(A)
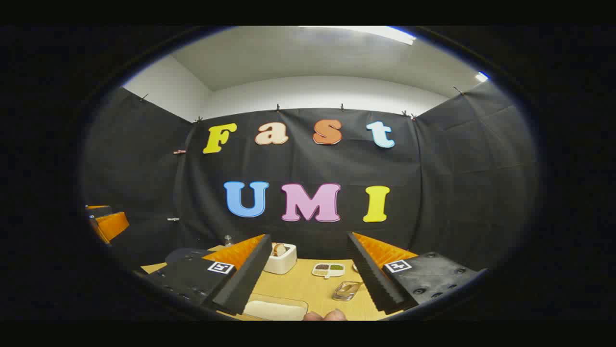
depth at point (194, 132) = 854 mm.
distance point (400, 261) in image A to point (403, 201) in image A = 913 mm.
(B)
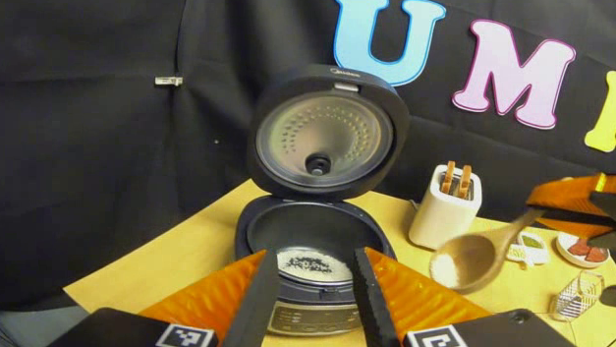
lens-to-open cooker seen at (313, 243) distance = 544 mm.
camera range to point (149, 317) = 91 mm.
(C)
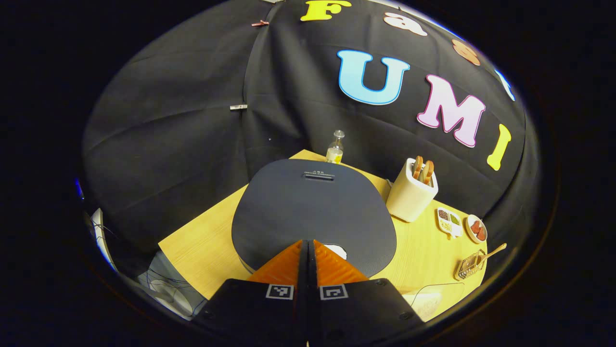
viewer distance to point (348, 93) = 585 mm.
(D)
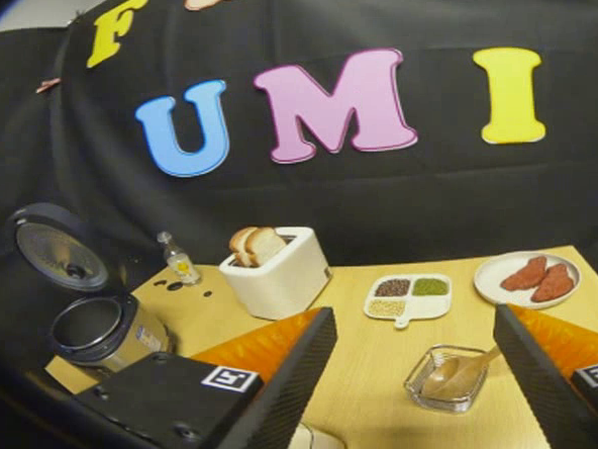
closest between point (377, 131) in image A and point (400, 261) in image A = Point (400, 261) in image A.
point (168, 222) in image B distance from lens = 1126 mm.
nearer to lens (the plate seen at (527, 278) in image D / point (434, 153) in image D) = The plate seen at (527, 278) in image D.
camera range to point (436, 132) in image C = 499 mm.
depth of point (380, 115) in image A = 837 mm.
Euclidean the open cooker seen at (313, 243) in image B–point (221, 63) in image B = 743 mm.
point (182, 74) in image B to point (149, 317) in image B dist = 1025 mm.
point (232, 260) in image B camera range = 557 mm.
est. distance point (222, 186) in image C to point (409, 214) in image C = 929 mm.
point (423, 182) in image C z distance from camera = 386 mm.
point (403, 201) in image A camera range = 789 mm.
